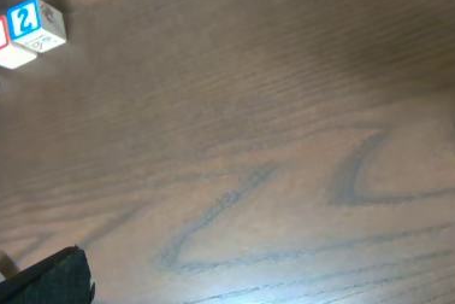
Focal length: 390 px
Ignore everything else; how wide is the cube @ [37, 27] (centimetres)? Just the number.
4.4
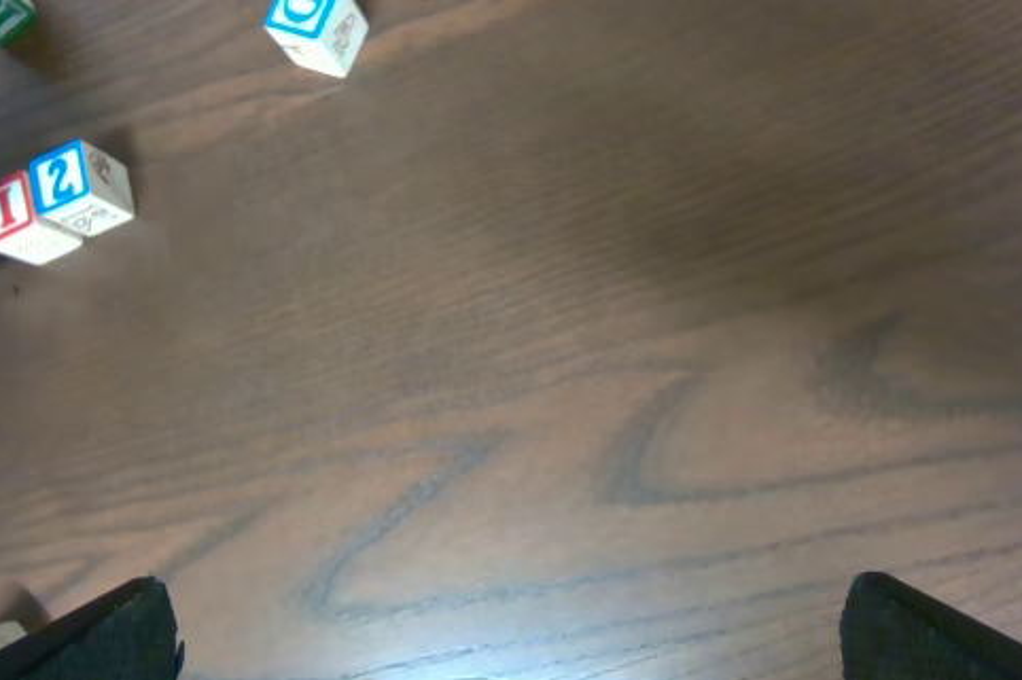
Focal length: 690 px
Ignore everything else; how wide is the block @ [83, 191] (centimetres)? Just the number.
4.5
